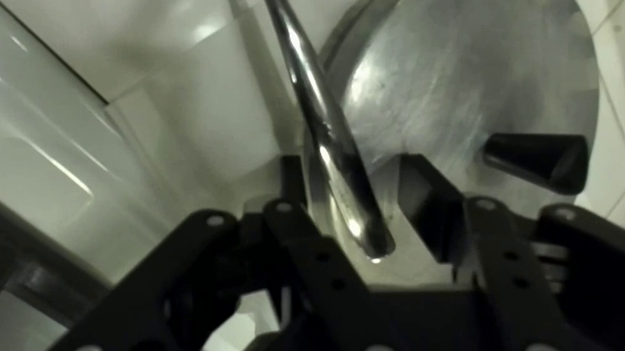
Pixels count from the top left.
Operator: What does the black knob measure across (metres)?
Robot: around 0.019 meters
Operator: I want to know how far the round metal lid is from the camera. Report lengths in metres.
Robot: around 0.172 meters
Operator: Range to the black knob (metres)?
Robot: around 0.169 meters
